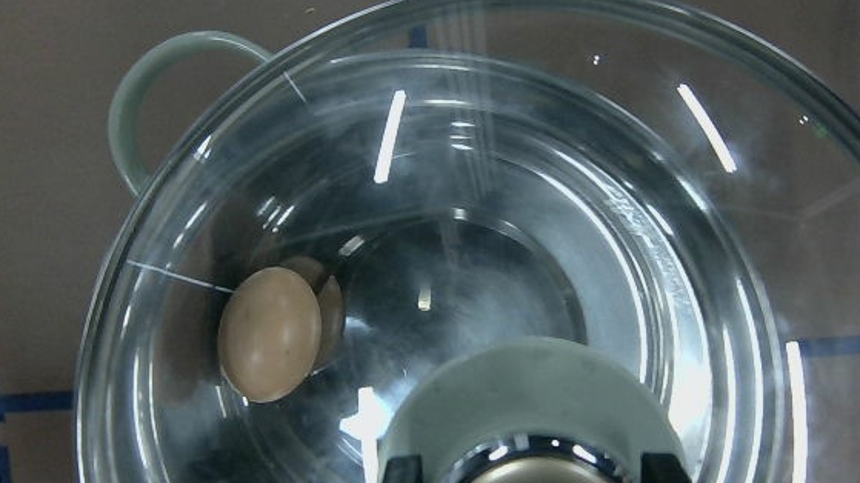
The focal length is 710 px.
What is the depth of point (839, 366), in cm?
34.4
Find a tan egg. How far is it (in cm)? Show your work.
Location: (270, 320)
Opposite edges: (270, 268), (270, 400)
Apparent size = 400 - 268 = 132 px
Actual size ≈ 5.5 cm
Distance from the camera = focal length × actual size / apparent size = 710 × 5.5 / 132 = 29.6 cm
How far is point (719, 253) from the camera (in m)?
0.247
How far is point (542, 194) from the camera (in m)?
0.267
